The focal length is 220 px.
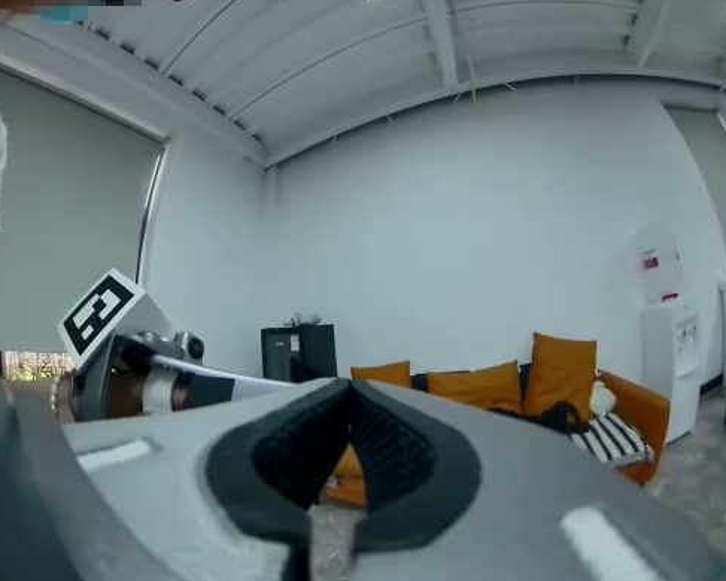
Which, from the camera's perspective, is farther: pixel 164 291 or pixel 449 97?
pixel 449 97

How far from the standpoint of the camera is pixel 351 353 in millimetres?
1655

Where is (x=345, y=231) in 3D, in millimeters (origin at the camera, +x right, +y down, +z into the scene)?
(-143, -474, 1753)

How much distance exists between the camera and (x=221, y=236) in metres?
1.595

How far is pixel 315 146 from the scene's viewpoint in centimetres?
196.5

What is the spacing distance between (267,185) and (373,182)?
3.892 ft

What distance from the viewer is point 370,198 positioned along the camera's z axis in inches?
66.54

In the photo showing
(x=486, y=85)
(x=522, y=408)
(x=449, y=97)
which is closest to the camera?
(x=522, y=408)

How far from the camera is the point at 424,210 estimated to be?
4.996ft

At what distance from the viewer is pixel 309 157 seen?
6.493 feet

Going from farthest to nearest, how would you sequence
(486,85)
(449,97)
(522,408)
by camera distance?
(449,97)
(486,85)
(522,408)

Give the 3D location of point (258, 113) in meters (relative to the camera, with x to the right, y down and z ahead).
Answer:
(-0.943, -1.591, 1.551)

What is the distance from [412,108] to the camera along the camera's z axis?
1.598 m

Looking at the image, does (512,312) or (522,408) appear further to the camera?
(512,312)

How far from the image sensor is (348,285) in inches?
67.21

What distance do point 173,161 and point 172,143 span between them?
7.67 inches

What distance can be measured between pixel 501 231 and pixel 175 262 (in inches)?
86.77

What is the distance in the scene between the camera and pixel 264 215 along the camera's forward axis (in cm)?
205.5

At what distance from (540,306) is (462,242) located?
0.645 metres

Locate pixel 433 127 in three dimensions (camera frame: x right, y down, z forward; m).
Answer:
(0.591, -1.324, 1.523)

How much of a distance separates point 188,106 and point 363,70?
1.440m

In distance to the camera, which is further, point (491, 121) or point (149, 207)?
point (491, 121)

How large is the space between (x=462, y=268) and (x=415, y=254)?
1.108 feet
